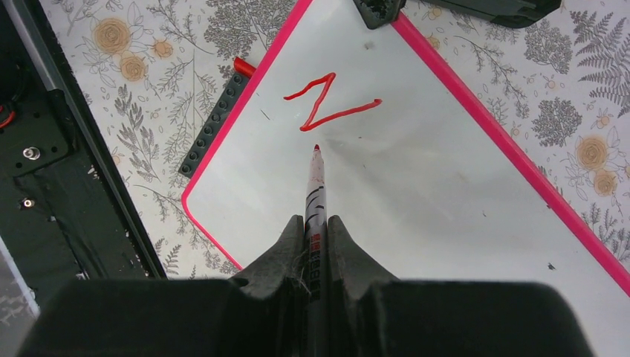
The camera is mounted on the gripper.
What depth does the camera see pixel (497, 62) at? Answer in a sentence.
Along the camera's viewing axis, pixel (497, 62) is 37.8 cm out.
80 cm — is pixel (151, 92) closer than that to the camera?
yes
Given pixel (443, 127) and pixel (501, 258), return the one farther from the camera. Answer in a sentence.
As for pixel (443, 127) and pixel (501, 258), the farther away is pixel (501, 258).
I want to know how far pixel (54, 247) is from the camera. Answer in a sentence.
Pixel (54, 247) lies at roughly 35.0 cm from the camera.
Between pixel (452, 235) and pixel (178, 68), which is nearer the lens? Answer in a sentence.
Between pixel (178, 68) and pixel (452, 235), the lens is nearest to pixel (452, 235).
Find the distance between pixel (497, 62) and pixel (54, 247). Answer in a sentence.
From pixel (497, 62) to pixel (54, 247) it is 54.7 cm.
